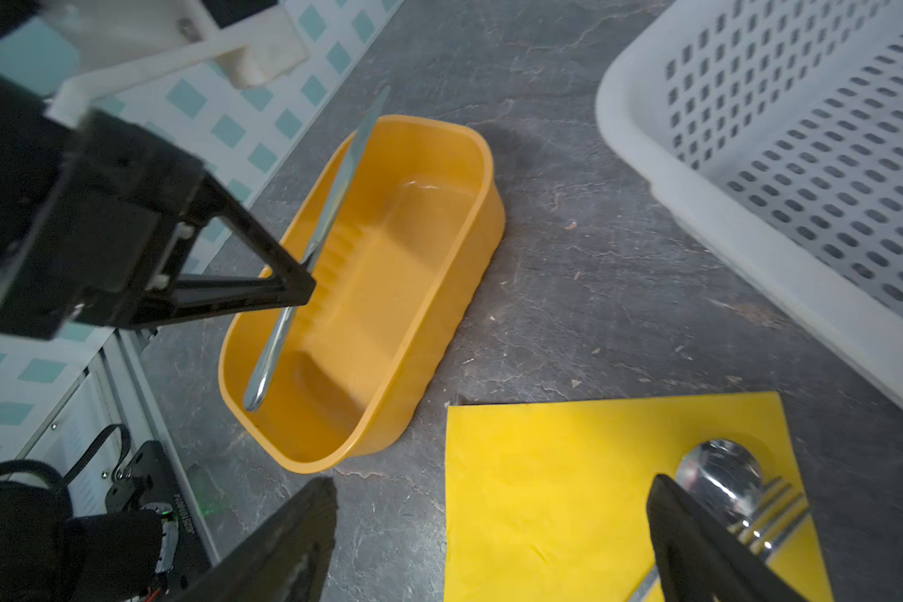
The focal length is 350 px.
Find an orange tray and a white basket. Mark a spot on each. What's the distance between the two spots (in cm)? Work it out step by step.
Orange tray: pixel (417, 230), depth ≈ 32.7 cm
White basket: pixel (829, 108), depth ≈ 22.3 cm
Difference across the image ≈ 28.9 cm
Depth difference = 32.7 − 22.3 = 10.4 cm
Distance = √(difference across the image² + depth difference²) = √(28.9² + 10.4²) = 30.7 cm
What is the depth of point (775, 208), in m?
0.216
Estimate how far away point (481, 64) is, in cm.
37.5
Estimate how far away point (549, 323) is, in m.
0.254
